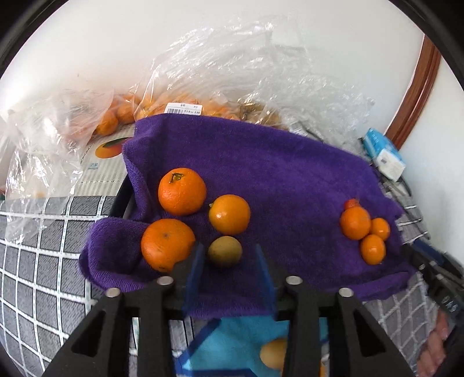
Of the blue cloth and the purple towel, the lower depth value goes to the blue cloth.
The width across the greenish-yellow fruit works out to 2.4 centimetres.
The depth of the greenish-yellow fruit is 12.5 centimetres.
